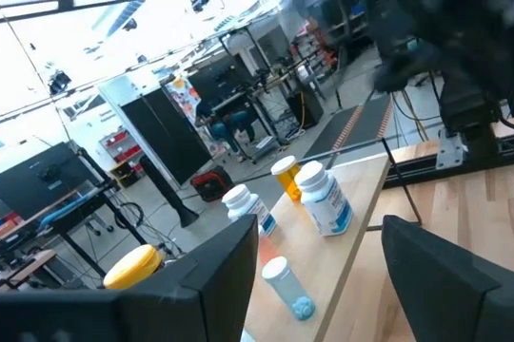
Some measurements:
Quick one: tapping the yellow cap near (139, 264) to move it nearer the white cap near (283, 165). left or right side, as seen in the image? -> Left
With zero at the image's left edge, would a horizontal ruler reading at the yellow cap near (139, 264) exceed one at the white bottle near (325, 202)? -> No
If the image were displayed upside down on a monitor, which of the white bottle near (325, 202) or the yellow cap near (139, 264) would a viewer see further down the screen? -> The white bottle
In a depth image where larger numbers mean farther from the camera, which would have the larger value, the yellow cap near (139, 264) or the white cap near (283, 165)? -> The white cap
